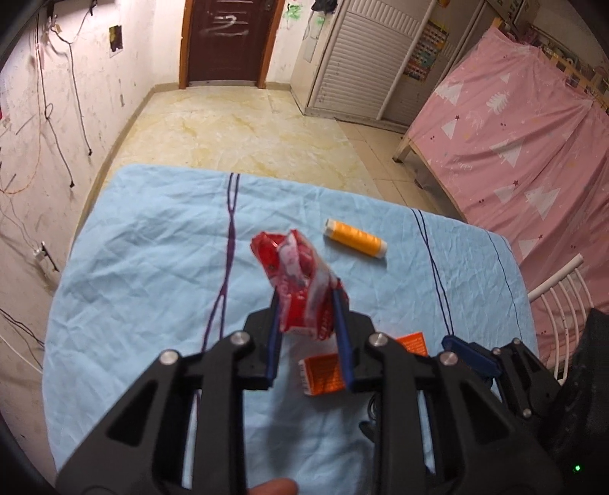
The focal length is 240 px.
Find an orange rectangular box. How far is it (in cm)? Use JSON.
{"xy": [320, 372], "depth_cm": 11.7}
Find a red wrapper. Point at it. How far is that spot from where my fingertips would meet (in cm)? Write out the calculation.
Where the fingertips would meet: pixel (307, 302), depth: about 13.1 cm
Red wrapper: pixel (303, 281), depth: about 10.2 cm
Ahead = object depth - fingertip depth = 10.2 - 13.1 = -2.9 cm
Right of the fingertips: about -0.2 cm
Down from the fingertips: about -1.7 cm
Total distance = sqrt(ahead^2 + right^2 + down^2) = sqrt((-2.9)^2 + (-0.2)^2 + (-1.7)^2) = 3.4 cm
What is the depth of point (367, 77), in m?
1.62
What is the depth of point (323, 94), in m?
1.72
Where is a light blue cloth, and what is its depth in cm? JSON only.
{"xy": [142, 279], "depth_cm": 13.6}
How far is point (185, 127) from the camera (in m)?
1.40
